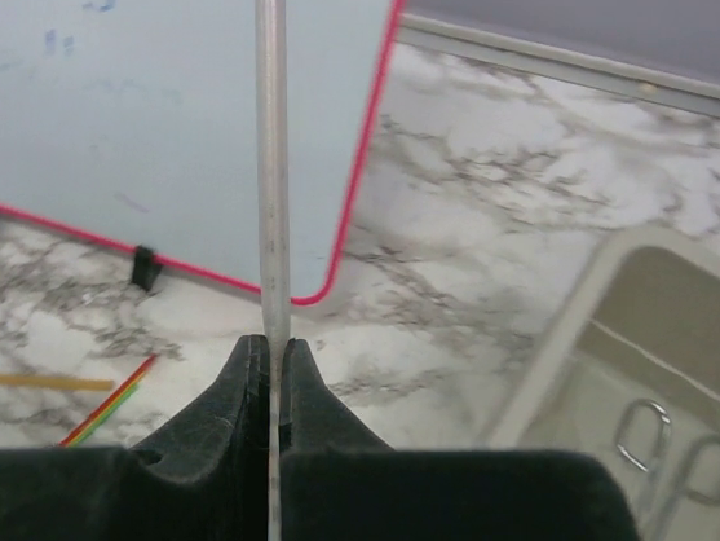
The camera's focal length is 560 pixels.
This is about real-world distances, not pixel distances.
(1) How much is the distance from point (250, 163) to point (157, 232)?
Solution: 92 mm.
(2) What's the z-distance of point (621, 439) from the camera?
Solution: 413 mm.
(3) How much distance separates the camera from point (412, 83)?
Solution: 502 mm.
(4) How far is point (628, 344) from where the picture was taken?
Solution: 398 mm.
